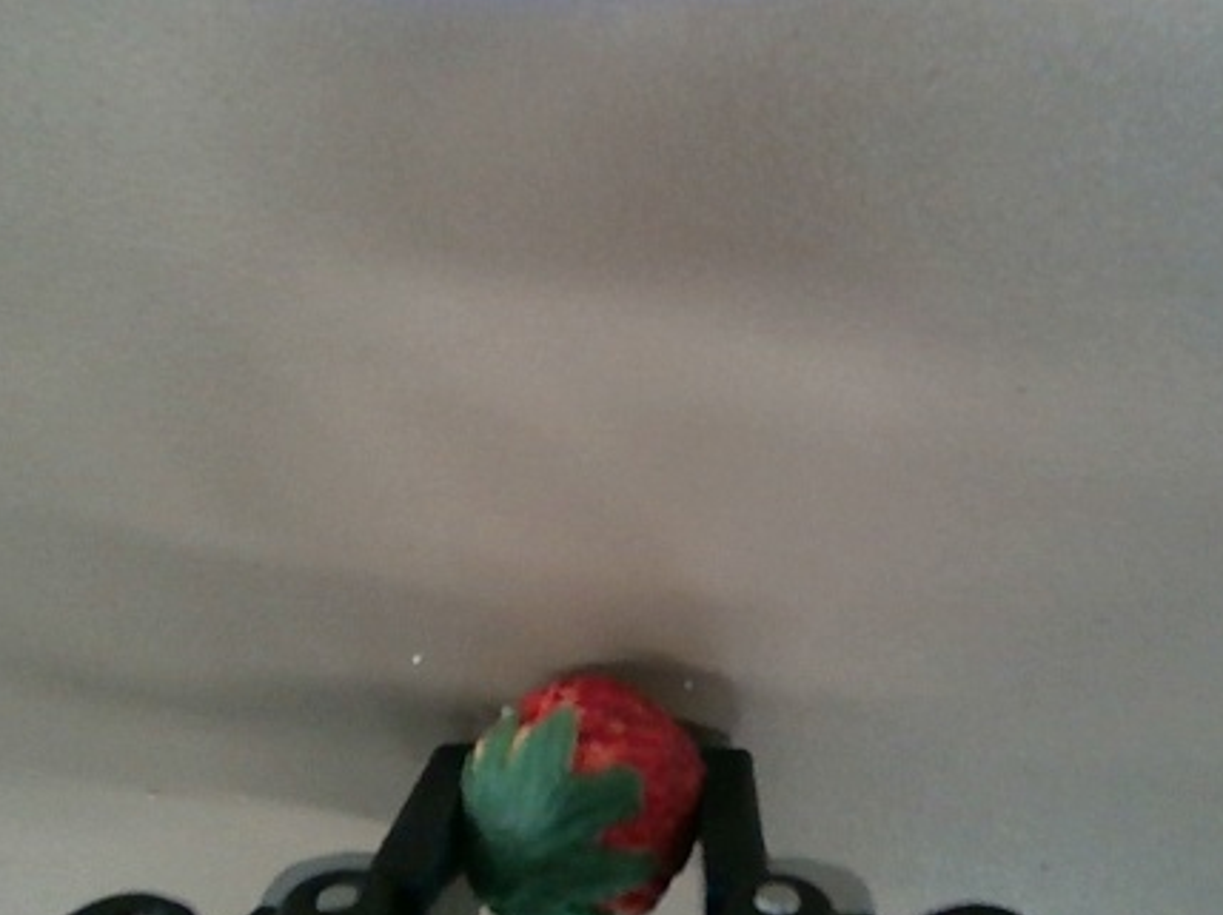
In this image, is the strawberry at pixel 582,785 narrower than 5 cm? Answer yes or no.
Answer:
Yes
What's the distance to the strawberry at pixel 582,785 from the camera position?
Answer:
The strawberry at pixel 582,785 sits about 131 mm away.
